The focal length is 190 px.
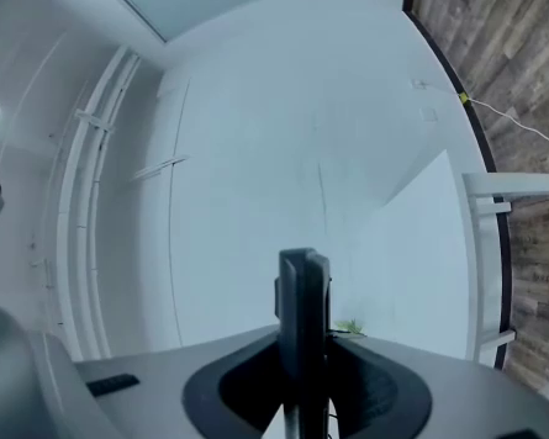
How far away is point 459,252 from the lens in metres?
0.28

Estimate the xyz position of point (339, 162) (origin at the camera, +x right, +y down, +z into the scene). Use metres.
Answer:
(0.380, -0.349, 1.047)

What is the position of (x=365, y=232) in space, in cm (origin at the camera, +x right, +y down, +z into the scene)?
(49.3, 6.7, 93.1)

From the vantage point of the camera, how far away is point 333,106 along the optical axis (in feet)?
3.68

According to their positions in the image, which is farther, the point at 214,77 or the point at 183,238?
the point at 214,77

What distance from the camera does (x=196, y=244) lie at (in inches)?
52.38

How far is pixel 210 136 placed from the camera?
1.45 m

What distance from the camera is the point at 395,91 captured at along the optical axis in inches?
38.88

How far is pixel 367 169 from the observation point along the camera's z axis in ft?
3.22

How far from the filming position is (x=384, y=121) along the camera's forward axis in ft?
3.24

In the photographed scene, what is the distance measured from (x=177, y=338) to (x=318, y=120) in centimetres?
195.7

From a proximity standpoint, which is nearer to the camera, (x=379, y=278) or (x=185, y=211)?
(x=379, y=278)

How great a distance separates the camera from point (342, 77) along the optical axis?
114.1cm

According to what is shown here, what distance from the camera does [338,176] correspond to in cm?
103.5

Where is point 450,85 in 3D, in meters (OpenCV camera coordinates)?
(1.225, -1.042, 0.842)

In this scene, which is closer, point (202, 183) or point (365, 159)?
point (365, 159)

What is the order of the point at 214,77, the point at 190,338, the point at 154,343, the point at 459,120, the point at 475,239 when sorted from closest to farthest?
the point at 475,239 → the point at 459,120 → the point at 190,338 → the point at 154,343 → the point at 214,77

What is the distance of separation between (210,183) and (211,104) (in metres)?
0.77

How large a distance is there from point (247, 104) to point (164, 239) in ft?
4.13

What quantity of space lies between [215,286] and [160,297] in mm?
620

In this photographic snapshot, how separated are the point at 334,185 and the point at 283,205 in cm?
33.0

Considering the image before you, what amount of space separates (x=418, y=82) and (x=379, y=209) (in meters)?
1.05

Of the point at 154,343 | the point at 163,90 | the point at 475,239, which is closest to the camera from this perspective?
the point at 475,239
